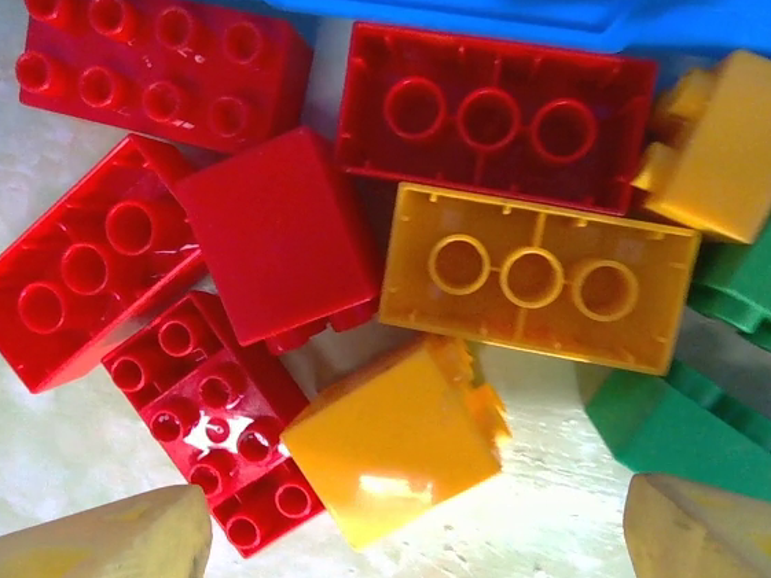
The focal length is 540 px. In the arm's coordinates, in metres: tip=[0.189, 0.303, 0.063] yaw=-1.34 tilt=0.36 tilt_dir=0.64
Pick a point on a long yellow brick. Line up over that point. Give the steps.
Long yellow brick: pixel (533, 276)
Where the gripper would land: (430, 456)
Offset right in the image ≈ 0.022 m
Offset up in the image ≈ 0.038 m
Image right, in the arm's axes = (cos(yaw), sin(yaw)) = (cos(-1.34), sin(-1.34)) = (0.229, -0.973)
Image up, in the arm's axes = (-sin(yaw), cos(yaw)) = (0.973, 0.229)
Move = offset right · image right + offset up · image up = 0.022 · (0.229, -0.973) + 0.038 · (0.973, 0.229) = (0.042, -0.013) m
New position = tip + move = (0.189, 0.303) + (0.042, -0.013) = (0.231, 0.290) m
Length of the move = √(0.042² + (-0.013)²) = 0.044 m
Lined up already (within 0.02 m)? 0.044 ≥ 0.02, so no
